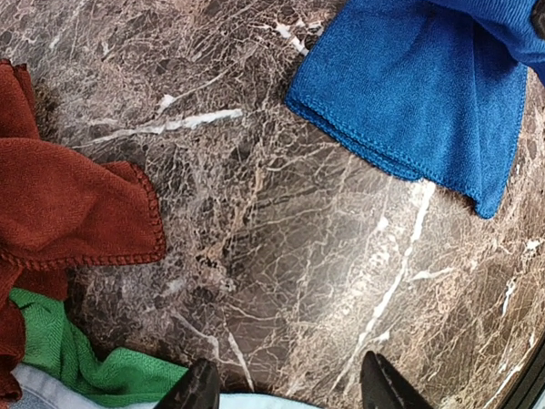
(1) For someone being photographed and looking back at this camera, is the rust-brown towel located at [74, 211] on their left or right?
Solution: Right
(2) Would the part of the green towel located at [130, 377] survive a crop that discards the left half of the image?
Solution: No
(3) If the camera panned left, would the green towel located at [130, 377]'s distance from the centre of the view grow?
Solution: No
